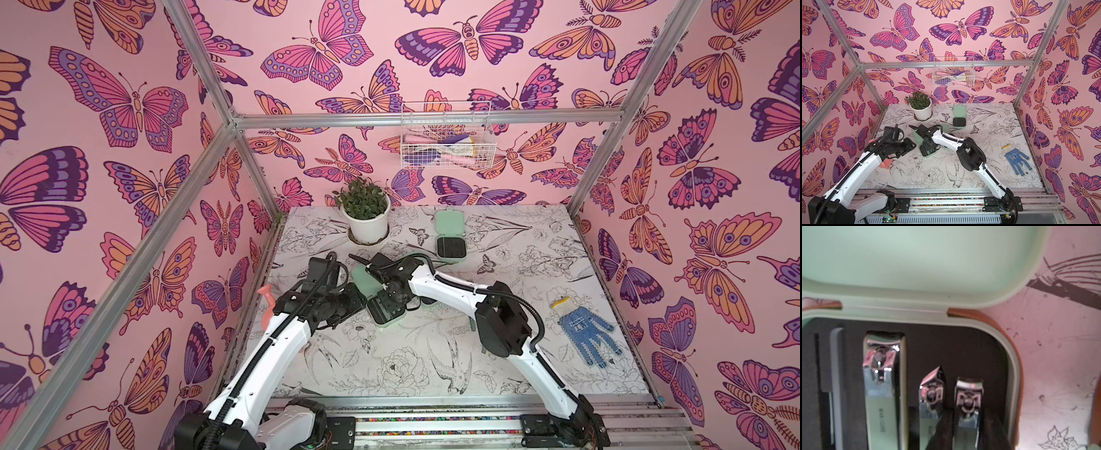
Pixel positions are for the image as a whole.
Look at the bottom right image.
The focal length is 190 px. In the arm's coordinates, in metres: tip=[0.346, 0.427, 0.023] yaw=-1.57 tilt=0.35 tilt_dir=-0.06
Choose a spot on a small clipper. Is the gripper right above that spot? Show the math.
Small clipper: pixel (966, 397)
Spot straight below the gripper: (969, 419)
Offset right in the picture: about -0.002 m
Offset up in the picture: about 0.014 m
Picture right, in the arm's axes = (cos(yaw), sin(yaw)) = (cos(-1.57), sin(-1.57)) = (0.001, -1.000)
Picture up, in the arm's axes = (-sin(yaw), cos(yaw)) = (1.000, 0.001)
Move = offset right * picture right + offset up * picture up = -0.002 * (0.001, -1.000) + 0.014 * (1.000, 0.001) = (0.014, 0.002) m
New position = tip + move = (0.346, 0.427) + (0.014, 0.002) = (0.360, 0.429) m
Length of the move = sqrt(0.014^2 + 0.002^2) = 0.014 m
Lined up (within 0.02 m)? 0.014 < 0.02, so yes
